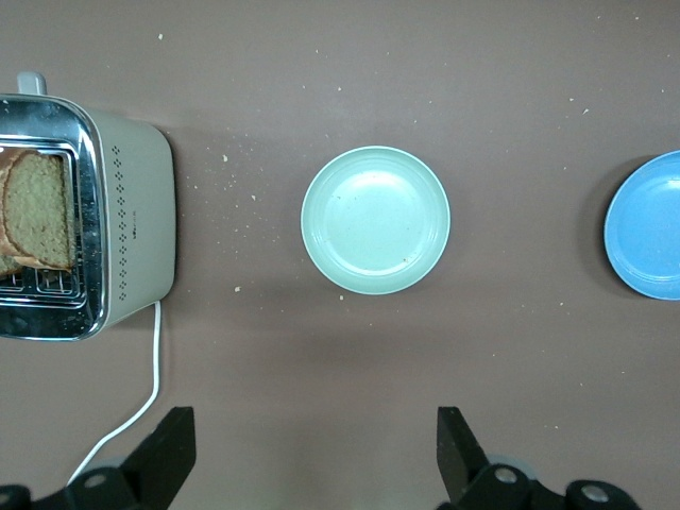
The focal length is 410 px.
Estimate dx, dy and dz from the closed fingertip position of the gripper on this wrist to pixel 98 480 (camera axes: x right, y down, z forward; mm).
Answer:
(-51, -7, -62)

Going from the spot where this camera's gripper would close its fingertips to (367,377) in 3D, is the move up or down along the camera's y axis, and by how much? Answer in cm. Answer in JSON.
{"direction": "down", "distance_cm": 11.3}

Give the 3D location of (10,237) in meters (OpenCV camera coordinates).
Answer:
(-0.286, -0.019, 0.350)

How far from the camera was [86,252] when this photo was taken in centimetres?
41.0

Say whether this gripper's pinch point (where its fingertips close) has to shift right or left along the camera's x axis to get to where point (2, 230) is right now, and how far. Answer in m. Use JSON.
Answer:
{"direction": "left", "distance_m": 0.278}

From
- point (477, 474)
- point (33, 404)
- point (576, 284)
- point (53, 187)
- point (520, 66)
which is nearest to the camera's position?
point (477, 474)

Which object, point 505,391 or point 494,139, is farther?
point 505,391

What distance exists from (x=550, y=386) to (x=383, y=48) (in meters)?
0.53

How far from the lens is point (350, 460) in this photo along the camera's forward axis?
0.63 m

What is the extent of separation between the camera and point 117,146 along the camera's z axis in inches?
16.84

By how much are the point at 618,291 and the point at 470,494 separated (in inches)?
23.31

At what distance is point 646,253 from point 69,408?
875mm

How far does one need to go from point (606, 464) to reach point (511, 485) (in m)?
0.68

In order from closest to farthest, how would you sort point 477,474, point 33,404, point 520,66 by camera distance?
point 477,474 < point 520,66 < point 33,404

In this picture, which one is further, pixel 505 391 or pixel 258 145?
pixel 505 391

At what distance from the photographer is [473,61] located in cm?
53.0

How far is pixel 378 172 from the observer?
1.811ft

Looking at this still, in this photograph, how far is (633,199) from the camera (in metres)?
0.54

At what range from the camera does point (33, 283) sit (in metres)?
0.42

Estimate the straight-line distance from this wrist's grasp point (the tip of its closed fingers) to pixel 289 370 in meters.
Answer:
0.47

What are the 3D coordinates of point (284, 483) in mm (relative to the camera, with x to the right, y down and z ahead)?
(-93, 355, 646)

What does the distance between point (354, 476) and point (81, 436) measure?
17.17 inches

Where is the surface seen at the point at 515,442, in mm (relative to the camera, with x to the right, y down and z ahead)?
(260, 277, 617)

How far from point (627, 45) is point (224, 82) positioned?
0.52m

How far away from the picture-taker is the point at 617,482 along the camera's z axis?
2.036 ft

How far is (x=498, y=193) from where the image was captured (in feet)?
1.83
